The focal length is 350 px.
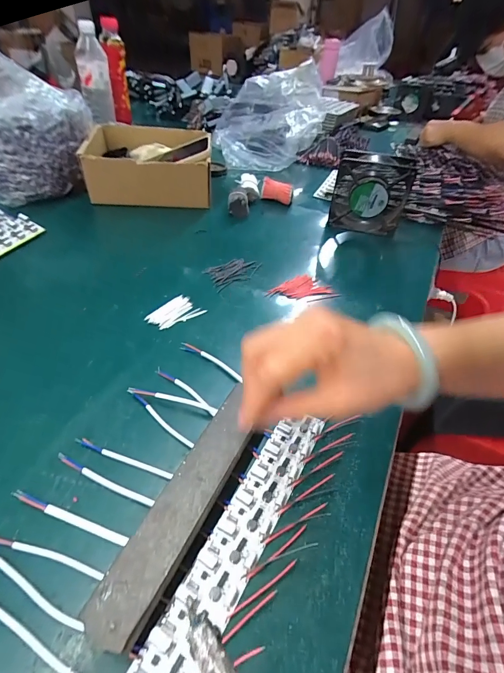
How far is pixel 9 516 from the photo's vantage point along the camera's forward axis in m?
0.26

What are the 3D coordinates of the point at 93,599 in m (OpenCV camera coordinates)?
(-0.094, 0.156, 0.209)

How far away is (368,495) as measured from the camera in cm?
28.6

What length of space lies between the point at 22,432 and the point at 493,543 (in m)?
0.41

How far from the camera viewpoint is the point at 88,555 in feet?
0.79

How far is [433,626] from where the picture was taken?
27.1cm

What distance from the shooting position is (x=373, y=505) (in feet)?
0.92

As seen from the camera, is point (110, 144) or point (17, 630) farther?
point (110, 144)

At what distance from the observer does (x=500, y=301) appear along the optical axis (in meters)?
1.15

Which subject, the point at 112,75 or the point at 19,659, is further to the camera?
the point at 112,75

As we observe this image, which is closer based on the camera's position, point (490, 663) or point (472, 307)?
point (490, 663)

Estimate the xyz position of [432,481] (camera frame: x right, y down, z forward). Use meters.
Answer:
(0.196, 0.158, 0.384)

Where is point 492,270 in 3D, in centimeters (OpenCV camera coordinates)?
(74.9, -20.5, 110.1)

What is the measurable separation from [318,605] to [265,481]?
3.47 inches

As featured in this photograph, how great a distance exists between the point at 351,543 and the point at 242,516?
0.268 ft

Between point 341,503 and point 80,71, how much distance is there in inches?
38.71

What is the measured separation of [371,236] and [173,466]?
20.88 inches

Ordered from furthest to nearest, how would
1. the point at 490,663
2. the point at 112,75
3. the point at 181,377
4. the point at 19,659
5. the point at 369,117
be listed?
the point at 369,117 → the point at 112,75 → the point at 181,377 → the point at 490,663 → the point at 19,659

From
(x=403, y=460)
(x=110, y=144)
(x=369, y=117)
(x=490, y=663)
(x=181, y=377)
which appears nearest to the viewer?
(x=490, y=663)

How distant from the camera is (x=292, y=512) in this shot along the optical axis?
0.27 m

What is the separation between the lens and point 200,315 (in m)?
0.44

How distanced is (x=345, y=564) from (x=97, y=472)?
7.90 inches

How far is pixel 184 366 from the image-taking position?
0.38 m
